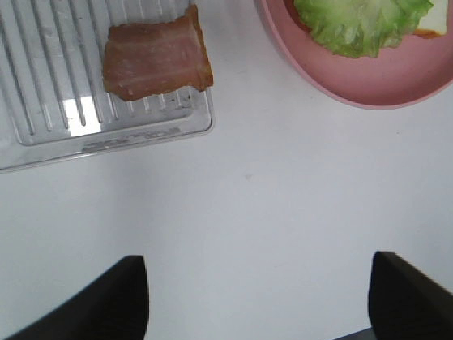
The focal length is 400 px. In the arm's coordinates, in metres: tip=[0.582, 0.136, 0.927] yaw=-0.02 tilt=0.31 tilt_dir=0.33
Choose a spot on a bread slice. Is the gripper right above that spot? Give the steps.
Bread slice: pixel (433, 23)
Spot straight below the gripper: (178, 153)
Error right in the picture: about 0.194 m
Error up in the picture: about 0.099 m
Picture right, in the arm's axes = (cos(yaw), sin(yaw)) = (cos(-0.02), sin(-0.02)) = (1.000, -0.020)
Picture up, in the arm's axes = (-sin(yaw), cos(yaw)) = (0.020, 1.000)
Move = error right * picture right + error up * picture up = 0.194 * (1.000, -0.020) + 0.099 * (0.020, 1.000) = (0.196, 0.095) m
Target = tip + move = (0.582, 0.136) + (0.196, 0.095) = (0.778, 0.231) m
Distance to move = sqrt(0.196^2 + 0.095^2) = 0.218 m
Lined up (within 0.02 m)? 0.218 >= 0.02, so no
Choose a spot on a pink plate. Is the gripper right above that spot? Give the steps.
Pink plate: pixel (408, 73)
Spot straight below the gripper: (178, 153)
Error right in the picture: about 0.188 m
Error up in the picture: about 0.062 m
Picture right, in the arm's axes = (cos(yaw), sin(yaw)) = (cos(-0.02), sin(-0.02)) = (1.000, -0.020)
Picture up, in the arm's axes = (-sin(yaw), cos(yaw)) = (0.020, 1.000)
Move = error right * picture right + error up * picture up = 0.188 * (1.000, -0.020) + 0.062 * (0.020, 1.000) = (0.189, 0.058) m
Target = tip + move = (0.582, 0.136) + (0.189, 0.058) = (0.771, 0.194) m
Distance to move = sqrt(0.189^2 + 0.058^2) = 0.198 m
Lined up (within 0.02 m)? 0.198 >= 0.02, so no
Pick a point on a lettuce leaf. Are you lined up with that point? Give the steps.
Lettuce leaf: pixel (353, 28)
Spot straight below the gripper: (178, 153)
Error right in the picture: about 0.124 m
Error up in the picture: about 0.093 m
Picture right, in the arm's axes = (cos(yaw), sin(yaw)) = (cos(-0.02), sin(-0.02)) = (1.000, -0.020)
Picture up, in the arm's axes = (-sin(yaw), cos(yaw)) = (0.020, 1.000)
Move = error right * picture right + error up * picture up = 0.124 * (1.000, -0.020) + 0.093 * (0.020, 1.000) = (0.126, 0.091) m
Target = tip + move = (0.582, 0.136) + (0.126, 0.091) = (0.708, 0.227) m
Distance to move = sqrt(0.126^2 + 0.091^2) = 0.155 m
Lined up (within 0.02 m)? 0.155 >= 0.02, so no
